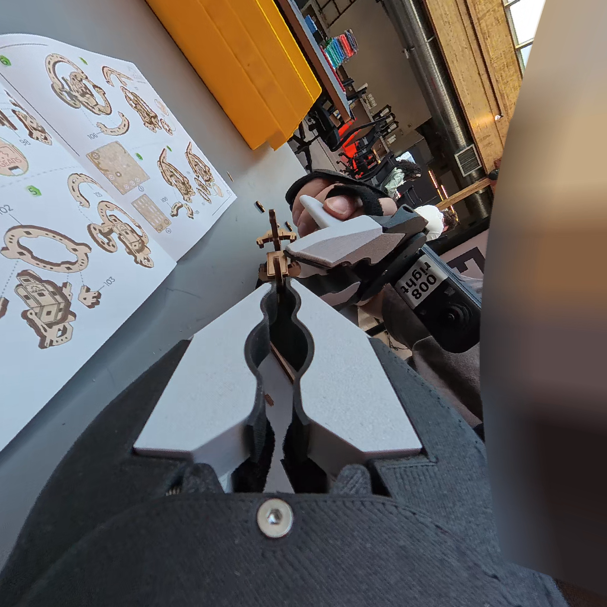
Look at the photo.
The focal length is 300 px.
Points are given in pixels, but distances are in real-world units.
The distance from the spot at 218,258 to the spot at 455,499 is 23cm.
The picture puts the spot at 218,258 at a depth of 25cm.
The depth at the spot at 455,499 is 6cm.
Comparing the spot at 3,375 with the spot at 331,427, the nearer to the camera is the spot at 331,427.
Along the camera's viewing axis, the spot at 7,522 is 9cm out.
The distance from the spot at 331,427 to the spot at 204,338 is 5cm.
A string stretched from the spot at 7,522 to the spot at 5,360 would measure 5cm.
